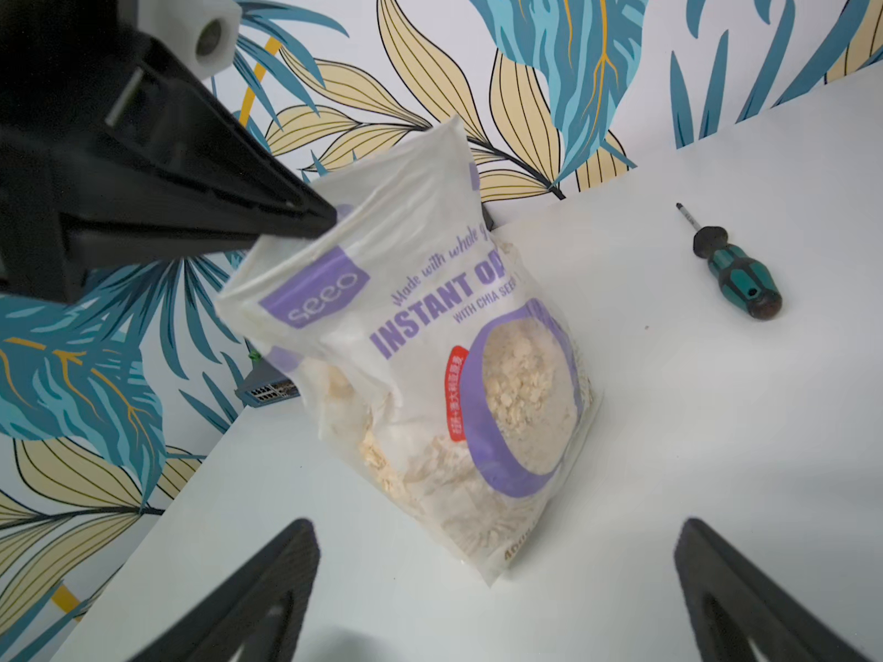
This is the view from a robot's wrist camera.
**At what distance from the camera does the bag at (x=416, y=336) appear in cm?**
Around 16.1 cm.

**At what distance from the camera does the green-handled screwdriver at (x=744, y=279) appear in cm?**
Around 25.4 cm.

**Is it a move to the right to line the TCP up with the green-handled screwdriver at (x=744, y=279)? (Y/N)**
Y.

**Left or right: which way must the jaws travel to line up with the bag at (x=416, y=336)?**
Left.

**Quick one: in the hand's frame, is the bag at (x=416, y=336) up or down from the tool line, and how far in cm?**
Up: 1.2 cm.

